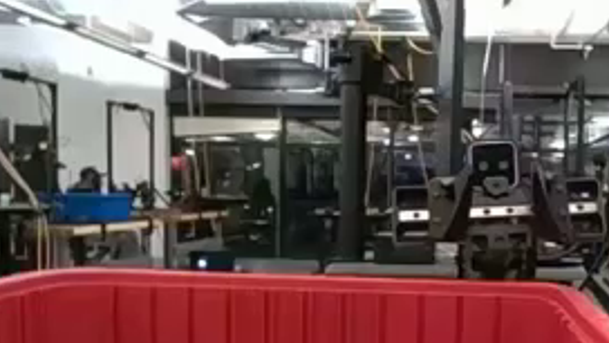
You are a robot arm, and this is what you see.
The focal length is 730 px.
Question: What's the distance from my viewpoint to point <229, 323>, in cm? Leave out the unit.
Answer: 61.1

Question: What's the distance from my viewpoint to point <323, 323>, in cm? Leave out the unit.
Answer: 59.7

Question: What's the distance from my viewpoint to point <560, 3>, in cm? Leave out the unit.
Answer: 542.4

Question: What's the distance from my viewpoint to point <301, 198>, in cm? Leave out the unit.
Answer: 601.0

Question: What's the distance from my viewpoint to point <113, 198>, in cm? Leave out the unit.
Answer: 508.5

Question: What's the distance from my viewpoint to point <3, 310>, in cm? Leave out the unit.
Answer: 54.5

